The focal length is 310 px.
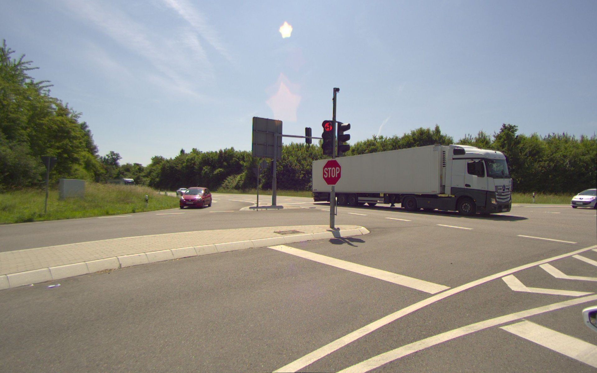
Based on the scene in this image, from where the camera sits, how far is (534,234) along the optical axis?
989 centimetres

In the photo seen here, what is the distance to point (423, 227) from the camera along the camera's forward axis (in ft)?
37.5

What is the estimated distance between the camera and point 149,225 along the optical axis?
11.1m

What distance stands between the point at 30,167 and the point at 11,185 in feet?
4.69

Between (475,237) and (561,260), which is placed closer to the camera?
(561,260)

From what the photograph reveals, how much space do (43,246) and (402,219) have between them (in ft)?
41.7

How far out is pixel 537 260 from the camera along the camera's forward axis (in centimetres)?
650

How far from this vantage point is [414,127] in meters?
60.4

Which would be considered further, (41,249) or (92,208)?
(92,208)

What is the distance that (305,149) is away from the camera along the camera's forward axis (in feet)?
214

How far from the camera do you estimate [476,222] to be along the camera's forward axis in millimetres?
13030

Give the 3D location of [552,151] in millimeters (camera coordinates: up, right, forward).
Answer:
(5462, 38283, 46663)

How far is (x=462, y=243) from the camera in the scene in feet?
26.9

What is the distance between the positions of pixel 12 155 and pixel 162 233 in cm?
1675

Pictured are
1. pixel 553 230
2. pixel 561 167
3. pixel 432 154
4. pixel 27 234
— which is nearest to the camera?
pixel 27 234

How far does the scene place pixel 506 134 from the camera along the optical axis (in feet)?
157

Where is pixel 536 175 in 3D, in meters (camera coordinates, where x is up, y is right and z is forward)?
(1.93, 34.61, 44.92)

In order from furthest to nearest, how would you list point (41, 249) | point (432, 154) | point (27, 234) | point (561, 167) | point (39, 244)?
point (561, 167) → point (432, 154) → point (27, 234) → point (39, 244) → point (41, 249)

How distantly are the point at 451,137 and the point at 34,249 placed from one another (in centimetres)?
6009

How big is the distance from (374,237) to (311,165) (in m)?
20.9

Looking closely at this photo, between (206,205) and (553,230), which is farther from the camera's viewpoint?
(206,205)

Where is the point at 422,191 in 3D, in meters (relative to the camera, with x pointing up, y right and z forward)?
(-0.14, 7.63, 19.17)

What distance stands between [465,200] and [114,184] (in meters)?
23.9
